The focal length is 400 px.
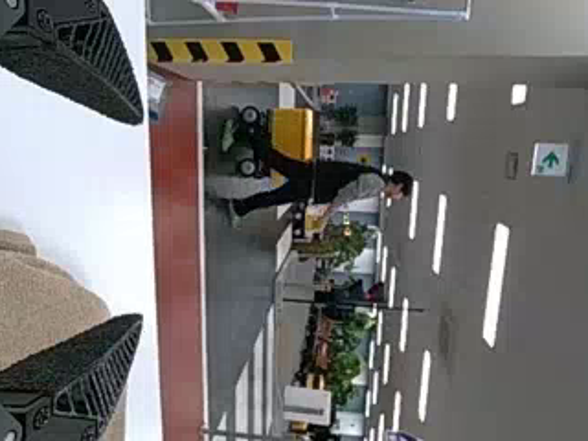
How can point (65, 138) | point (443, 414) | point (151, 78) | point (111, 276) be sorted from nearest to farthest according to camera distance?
1. point (65, 138)
2. point (111, 276)
3. point (151, 78)
4. point (443, 414)

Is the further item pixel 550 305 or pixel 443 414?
pixel 443 414

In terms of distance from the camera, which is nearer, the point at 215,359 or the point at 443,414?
the point at 215,359

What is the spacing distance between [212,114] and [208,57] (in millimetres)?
1334

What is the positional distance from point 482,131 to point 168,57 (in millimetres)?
3896

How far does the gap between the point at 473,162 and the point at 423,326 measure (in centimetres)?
363.0

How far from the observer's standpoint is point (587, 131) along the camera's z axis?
261.8 cm

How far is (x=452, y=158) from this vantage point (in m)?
5.96

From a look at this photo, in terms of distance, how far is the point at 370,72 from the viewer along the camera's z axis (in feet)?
7.53

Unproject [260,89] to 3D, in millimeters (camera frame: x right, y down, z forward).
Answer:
(-430, -1669, 5049)

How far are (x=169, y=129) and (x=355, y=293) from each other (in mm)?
5181

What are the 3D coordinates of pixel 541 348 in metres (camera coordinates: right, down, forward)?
(1.949, 1.009, 3.096)

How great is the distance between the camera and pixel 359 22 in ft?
6.18

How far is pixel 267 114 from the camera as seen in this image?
4187 mm

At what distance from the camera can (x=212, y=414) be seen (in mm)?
3696

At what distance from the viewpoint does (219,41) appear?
6.520 ft

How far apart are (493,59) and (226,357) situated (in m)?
3.53

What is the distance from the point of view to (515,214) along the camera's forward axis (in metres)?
3.67

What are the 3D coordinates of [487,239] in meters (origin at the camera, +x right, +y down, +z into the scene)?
(2.132, 0.213, 4.340)

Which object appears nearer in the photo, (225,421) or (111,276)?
(111,276)

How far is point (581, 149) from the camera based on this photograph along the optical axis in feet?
8.76

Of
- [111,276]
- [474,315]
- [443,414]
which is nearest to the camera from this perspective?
[111,276]

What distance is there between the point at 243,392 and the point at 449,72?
4.23 m
